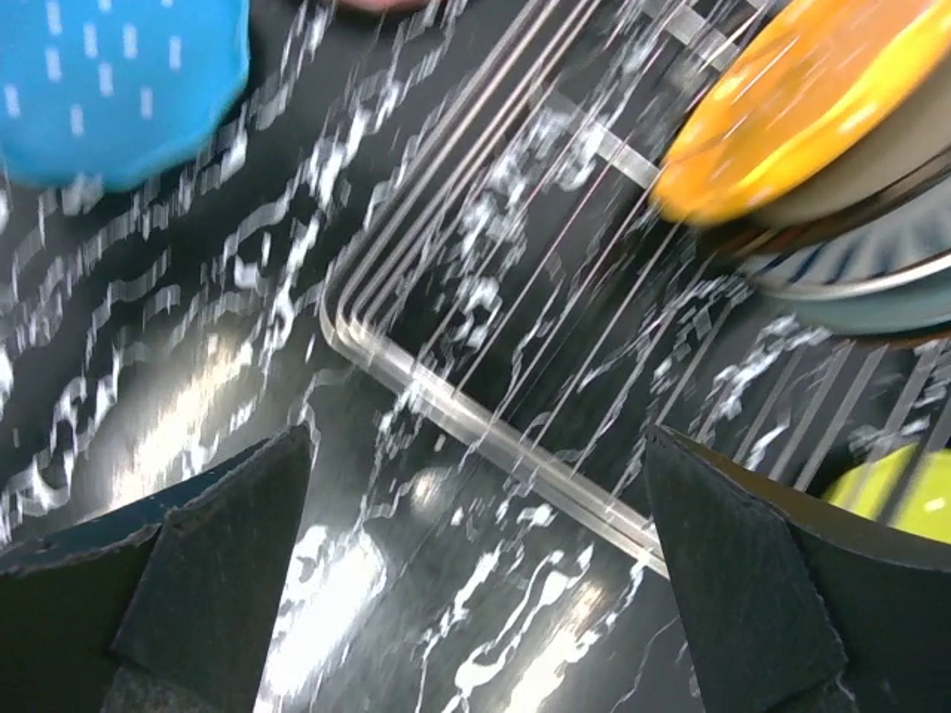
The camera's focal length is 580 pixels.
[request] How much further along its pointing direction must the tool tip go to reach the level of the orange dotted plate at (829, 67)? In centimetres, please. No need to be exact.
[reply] It's 19 centimetres.
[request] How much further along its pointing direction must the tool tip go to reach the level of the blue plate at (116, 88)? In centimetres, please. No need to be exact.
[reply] It's 28 centimetres.
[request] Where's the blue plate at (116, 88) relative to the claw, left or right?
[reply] left
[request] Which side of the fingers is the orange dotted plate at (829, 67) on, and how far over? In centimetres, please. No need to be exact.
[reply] Maybe 16 centimetres to the right.
